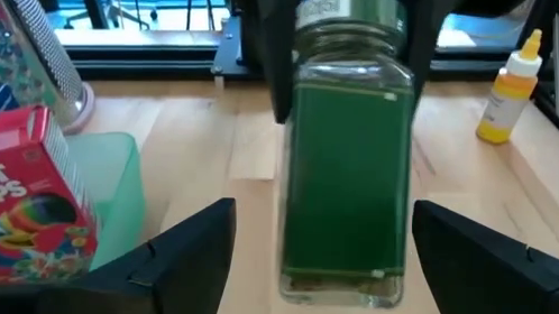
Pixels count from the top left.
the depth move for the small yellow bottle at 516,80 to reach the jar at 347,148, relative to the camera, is closer
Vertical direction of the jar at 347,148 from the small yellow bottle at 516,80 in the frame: down
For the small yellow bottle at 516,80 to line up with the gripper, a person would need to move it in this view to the left.
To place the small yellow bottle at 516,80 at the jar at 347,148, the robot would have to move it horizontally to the left in the image.
